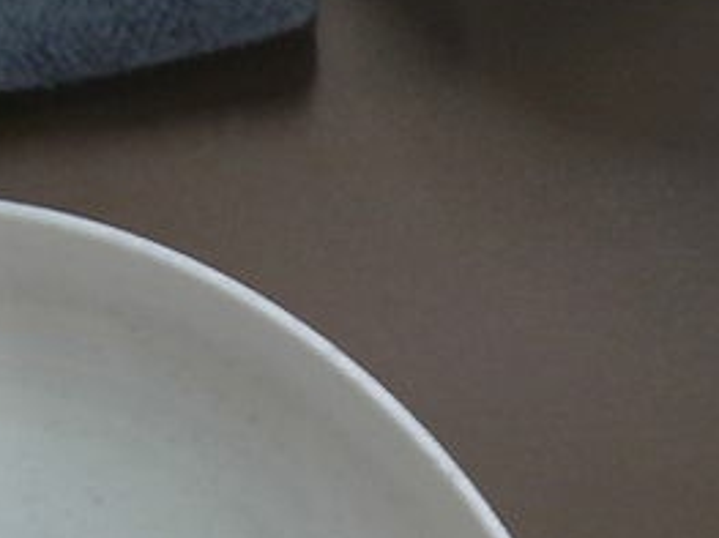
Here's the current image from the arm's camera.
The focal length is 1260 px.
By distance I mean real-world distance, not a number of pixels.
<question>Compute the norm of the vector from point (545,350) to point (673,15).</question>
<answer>2 inches</answer>
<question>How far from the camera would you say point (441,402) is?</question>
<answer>7 inches</answer>
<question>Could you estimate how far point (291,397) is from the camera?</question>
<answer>7 inches</answer>
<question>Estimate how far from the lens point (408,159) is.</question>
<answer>7 inches</answer>
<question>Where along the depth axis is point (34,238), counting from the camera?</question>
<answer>7 inches</answer>
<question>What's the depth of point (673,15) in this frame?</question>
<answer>7 inches</answer>
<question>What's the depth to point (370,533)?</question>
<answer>7 inches</answer>
